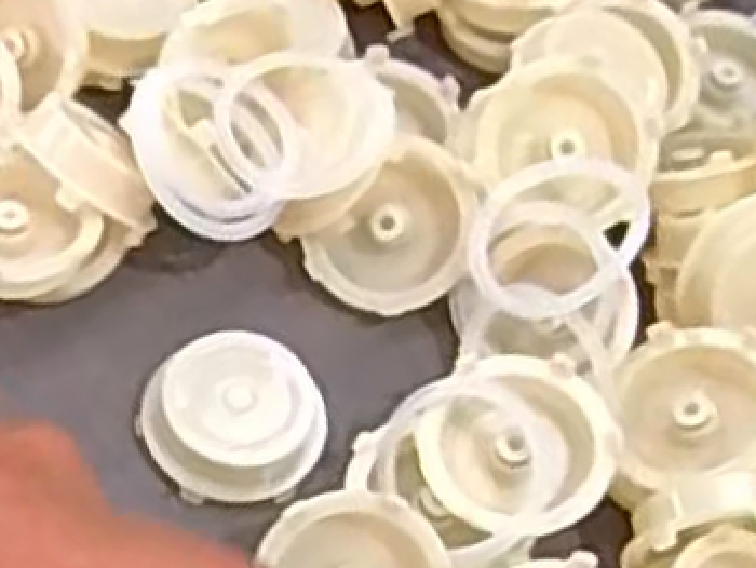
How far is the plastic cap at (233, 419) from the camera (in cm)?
48.3
